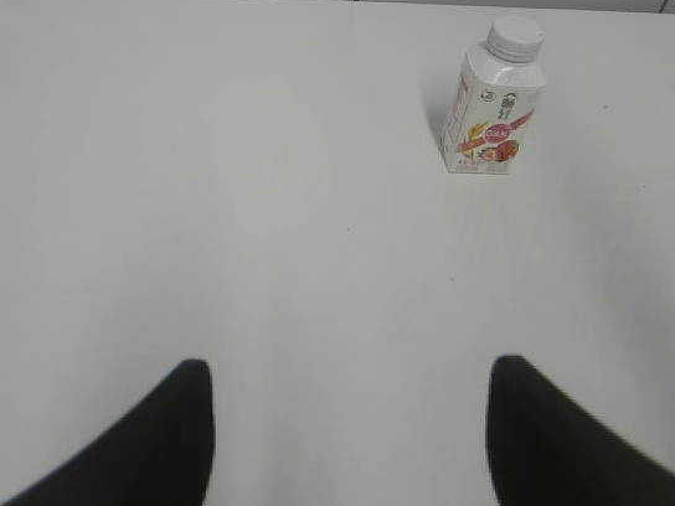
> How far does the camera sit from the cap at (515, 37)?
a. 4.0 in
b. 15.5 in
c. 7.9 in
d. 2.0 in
b.
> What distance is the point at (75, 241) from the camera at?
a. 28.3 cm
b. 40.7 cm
b.
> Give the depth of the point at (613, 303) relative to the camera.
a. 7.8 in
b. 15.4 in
b.
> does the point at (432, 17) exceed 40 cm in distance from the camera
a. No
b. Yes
b.
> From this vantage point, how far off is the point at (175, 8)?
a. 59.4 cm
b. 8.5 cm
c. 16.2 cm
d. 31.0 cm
a.
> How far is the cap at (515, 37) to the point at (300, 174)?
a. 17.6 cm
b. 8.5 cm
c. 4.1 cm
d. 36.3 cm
a.
